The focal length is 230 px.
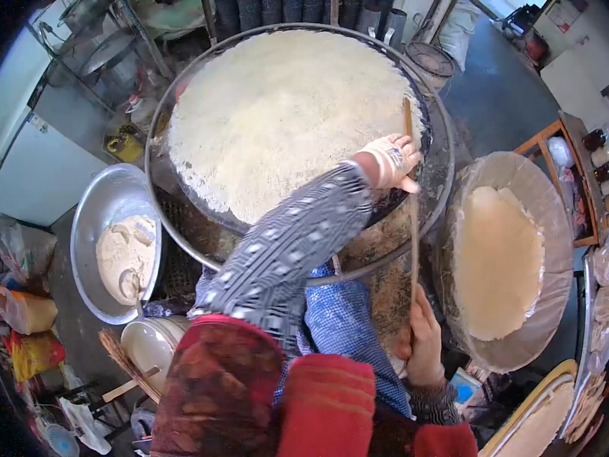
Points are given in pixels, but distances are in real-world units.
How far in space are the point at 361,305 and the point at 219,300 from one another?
37.9cm

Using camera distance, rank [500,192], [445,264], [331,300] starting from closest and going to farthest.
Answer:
1. [331,300]
2. [445,264]
3. [500,192]

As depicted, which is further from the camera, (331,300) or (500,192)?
(500,192)

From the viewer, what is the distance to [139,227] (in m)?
0.726

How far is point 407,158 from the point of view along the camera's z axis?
0.379 metres

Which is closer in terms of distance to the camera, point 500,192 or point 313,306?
point 313,306

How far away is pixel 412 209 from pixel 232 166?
80.3 cm

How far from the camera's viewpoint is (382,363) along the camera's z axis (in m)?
0.400

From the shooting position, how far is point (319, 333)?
459 millimetres

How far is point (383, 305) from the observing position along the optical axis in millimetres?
900

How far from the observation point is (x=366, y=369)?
26.1 cm

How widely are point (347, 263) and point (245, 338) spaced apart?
81.2 cm

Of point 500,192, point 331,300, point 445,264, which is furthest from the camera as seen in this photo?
point 500,192

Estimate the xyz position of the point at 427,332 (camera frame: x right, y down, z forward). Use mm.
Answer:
(189, 164, 304)

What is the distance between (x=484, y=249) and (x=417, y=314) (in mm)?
555

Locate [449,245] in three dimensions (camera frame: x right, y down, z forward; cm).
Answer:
(36.8, 4.5, 51.4)

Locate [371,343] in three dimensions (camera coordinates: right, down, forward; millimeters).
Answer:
(134, 236, 425)

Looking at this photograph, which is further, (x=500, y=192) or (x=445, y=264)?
(x=500, y=192)

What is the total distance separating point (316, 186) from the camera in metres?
0.276

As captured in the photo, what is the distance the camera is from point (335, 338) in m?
0.433

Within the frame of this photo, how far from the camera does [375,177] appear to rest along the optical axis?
326 millimetres

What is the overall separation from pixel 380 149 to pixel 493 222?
2.077 feet

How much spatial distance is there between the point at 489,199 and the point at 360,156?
0.653m
